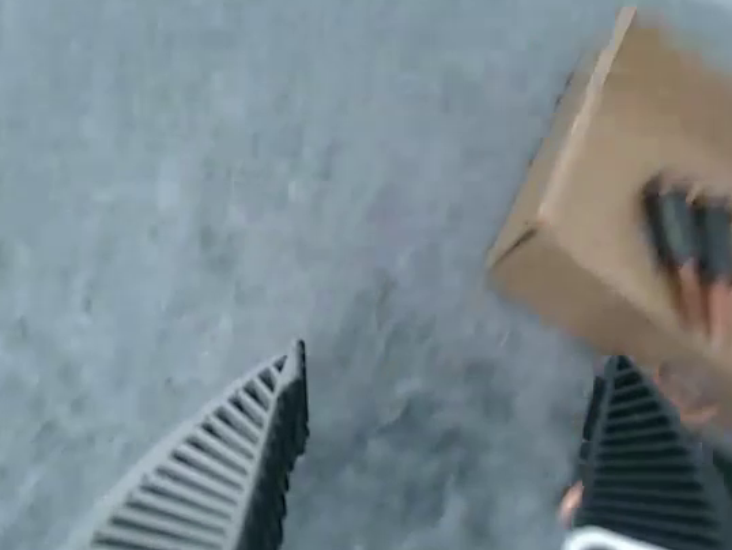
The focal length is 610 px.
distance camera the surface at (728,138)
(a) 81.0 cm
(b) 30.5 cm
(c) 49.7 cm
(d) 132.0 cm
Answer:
b
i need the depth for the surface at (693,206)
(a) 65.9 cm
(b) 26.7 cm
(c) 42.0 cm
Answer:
b
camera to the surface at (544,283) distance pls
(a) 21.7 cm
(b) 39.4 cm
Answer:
a
